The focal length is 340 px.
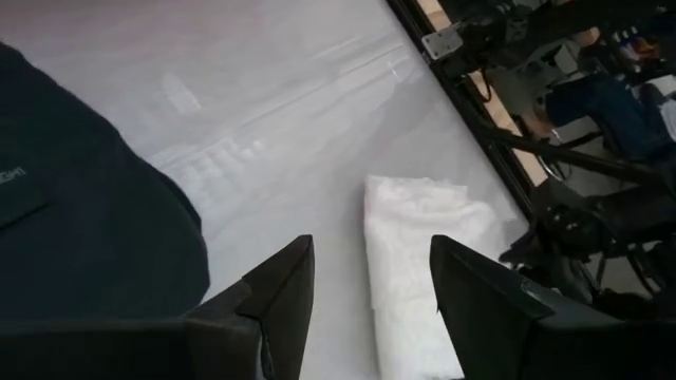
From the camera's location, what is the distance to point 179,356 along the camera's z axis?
1.41 inches

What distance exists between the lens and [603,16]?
1.516 feet

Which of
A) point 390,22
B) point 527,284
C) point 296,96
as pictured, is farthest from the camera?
point 390,22

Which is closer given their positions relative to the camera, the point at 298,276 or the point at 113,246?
the point at 298,276

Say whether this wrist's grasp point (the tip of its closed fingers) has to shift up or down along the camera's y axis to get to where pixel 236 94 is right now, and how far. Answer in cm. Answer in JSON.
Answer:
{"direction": "up", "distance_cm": 14.3}

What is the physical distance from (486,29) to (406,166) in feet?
0.957

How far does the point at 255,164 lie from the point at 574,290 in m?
0.392

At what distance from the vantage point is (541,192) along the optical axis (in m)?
0.433

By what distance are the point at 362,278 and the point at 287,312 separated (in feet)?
1.274

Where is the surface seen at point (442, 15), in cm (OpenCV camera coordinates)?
(23.3, -41.0, 78.2)

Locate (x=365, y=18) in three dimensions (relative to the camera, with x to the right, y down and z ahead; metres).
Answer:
(0.046, -0.324, 0.629)

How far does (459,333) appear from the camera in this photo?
0.086 meters

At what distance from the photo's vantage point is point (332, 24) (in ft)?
1.871

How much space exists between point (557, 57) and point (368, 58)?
3.245 meters

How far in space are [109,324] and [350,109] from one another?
0.519 m

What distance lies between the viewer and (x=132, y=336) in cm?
3.5

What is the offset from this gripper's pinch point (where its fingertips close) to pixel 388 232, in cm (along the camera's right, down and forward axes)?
(5.1, 3.2, 33.4)

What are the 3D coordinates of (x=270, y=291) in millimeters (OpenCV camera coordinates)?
(-14, 20, 69)

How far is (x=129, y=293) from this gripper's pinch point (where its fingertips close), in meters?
0.209

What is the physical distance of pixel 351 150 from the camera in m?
0.507

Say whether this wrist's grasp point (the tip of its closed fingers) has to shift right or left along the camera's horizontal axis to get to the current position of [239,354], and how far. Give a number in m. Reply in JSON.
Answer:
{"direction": "left", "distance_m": 0.025}

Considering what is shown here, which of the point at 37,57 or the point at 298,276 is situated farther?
the point at 37,57

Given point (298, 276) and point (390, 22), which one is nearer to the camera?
point (298, 276)

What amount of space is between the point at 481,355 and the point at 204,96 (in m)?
0.409

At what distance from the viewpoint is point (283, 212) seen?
0.415 m

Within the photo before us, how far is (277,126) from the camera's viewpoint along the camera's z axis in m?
0.448

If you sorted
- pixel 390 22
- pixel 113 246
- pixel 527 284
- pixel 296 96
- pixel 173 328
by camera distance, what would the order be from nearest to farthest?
pixel 173 328, pixel 527 284, pixel 113 246, pixel 296 96, pixel 390 22
